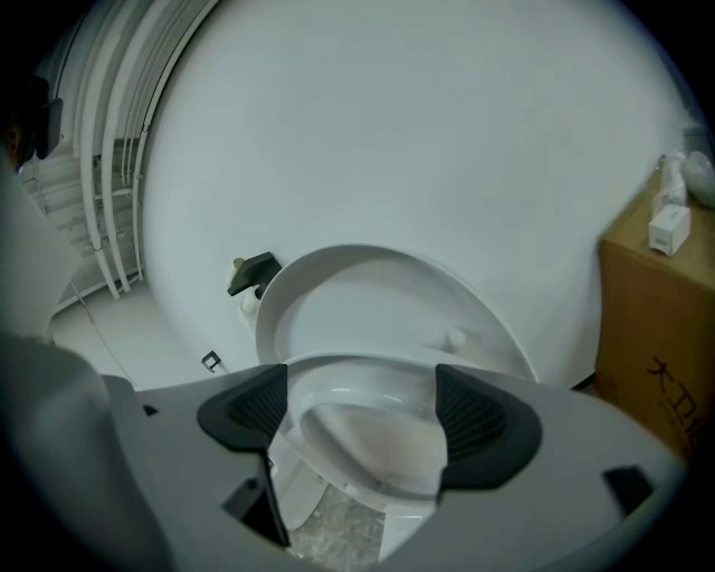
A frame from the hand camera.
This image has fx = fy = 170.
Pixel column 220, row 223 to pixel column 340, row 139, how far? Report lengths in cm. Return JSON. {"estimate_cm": 49.2}
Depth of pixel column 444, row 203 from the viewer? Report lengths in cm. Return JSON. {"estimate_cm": 28.3}
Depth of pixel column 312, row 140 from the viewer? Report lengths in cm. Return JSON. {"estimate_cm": 30.3}
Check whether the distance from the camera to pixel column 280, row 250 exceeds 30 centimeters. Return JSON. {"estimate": true}
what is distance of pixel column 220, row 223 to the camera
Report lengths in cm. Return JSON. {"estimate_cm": 48.1}
